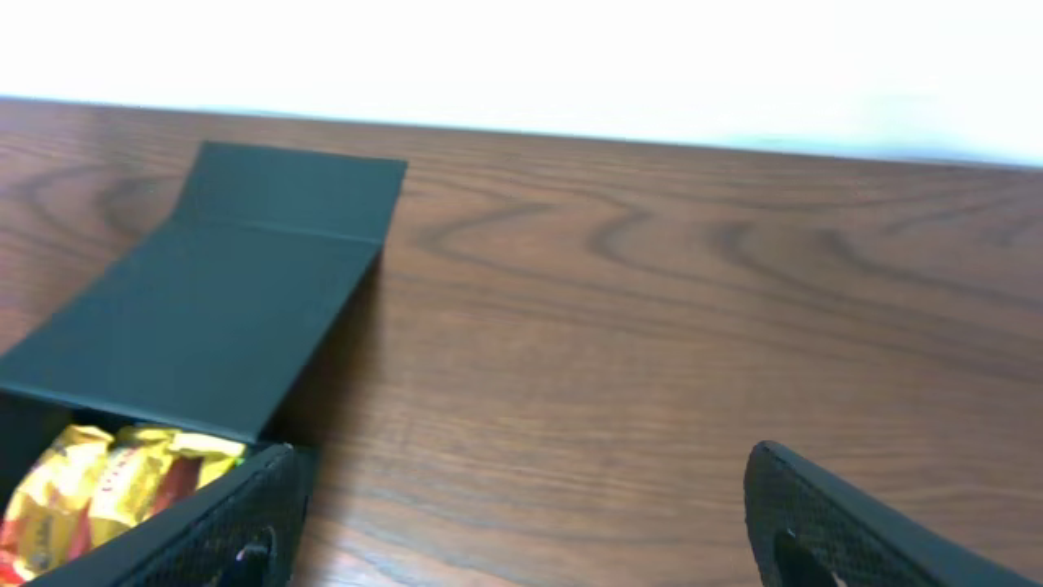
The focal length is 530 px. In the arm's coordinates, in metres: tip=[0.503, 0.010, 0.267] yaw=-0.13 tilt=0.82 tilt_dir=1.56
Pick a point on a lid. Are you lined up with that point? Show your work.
Lid: pixel (180, 344)
Spot straight below the gripper: (567, 498)
Offset right in the image ~ -0.256 m
Offset up in the image ~ 0.093 m
Image right, in the arm's axes = (cos(yaw), sin(yaw)) = (cos(-0.13), sin(-0.13)) = (0.992, -0.130)
Image up, in the arm's axes = (-sin(yaw), cos(yaw)) = (0.130, 0.992)
Move = offset right * image right + offset up * image up = -0.256 * (0.992, -0.130) + 0.093 * (0.130, 0.992) = (-0.242, 0.126) m
Goal = tip + move = (0.503, 0.010) + (-0.242, 0.126) = (0.261, 0.136) m
Length of the move = sqrt((-0.242)**2 + 0.126**2) = 0.273 m
Lined up (within 0.02 m)? 0.273 >= 0.02, so no
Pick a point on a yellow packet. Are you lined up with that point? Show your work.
Yellow packet: pixel (52, 494)
Spot straight below the gripper: (567, 498)
Offset right in the image ~ -0.332 m
Offset up in the image ~ -0.003 m
Image right, in the arm's axes = (cos(yaw), sin(yaw)) = (cos(-0.13), sin(-0.13)) = (0.992, -0.130)
Image up, in the arm's axes = (-sin(yaw), cos(yaw)) = (0.130, 0.992)
Move = offset right * image right + offset up * image up = -0.332 * (0.992, -0.130) + (-0.003) * (0.130, 0.992) = (-0.330, 0.040) m
Goal = tip + move = (0.503, 0.010) + (-0.330, 0.040) = (0.173, 0.050) m
Length of the move = sqrt((-0.330)**2 + 0.040**2) = 0.332 m
Lined up (within 0.02 m)? 0.332 >= 0.02, so no
